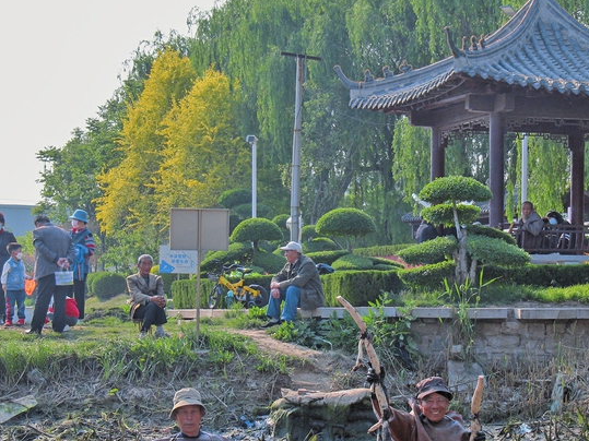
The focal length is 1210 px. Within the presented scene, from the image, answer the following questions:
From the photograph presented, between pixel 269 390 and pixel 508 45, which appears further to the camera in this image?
pixel 508 45

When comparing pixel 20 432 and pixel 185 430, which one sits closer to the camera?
pixel 185 430

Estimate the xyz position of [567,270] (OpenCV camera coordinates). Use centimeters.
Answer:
(391, 71, 1709)

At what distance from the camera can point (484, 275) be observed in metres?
16.8

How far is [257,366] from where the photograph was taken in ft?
47.7

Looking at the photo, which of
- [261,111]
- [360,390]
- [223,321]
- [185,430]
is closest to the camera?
[185,430]

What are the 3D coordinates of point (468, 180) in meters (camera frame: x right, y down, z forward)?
(2.33, -0.54, 16.17)

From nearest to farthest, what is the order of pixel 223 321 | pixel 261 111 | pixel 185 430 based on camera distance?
1. pixel 185 430
2. pixel 223 321
3. pixel 261 111

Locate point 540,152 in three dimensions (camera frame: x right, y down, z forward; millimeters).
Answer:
(5280, -1475, 25769)

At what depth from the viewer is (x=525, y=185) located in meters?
26.0

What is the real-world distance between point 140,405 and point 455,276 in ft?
15.8

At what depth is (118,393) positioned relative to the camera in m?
14.0

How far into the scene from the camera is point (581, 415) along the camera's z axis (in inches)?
493

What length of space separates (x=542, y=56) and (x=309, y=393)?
8.45 m

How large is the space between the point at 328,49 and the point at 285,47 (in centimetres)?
199

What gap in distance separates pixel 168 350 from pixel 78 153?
3831 cm

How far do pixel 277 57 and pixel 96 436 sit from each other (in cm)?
2390

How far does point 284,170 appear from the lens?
3743 cm

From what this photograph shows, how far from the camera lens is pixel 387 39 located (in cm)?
3358

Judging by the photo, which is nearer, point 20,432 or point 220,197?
point 20,432

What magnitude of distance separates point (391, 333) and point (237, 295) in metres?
7.95

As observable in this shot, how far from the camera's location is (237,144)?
3845 cm

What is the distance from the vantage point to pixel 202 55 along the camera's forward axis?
40858 millimetres
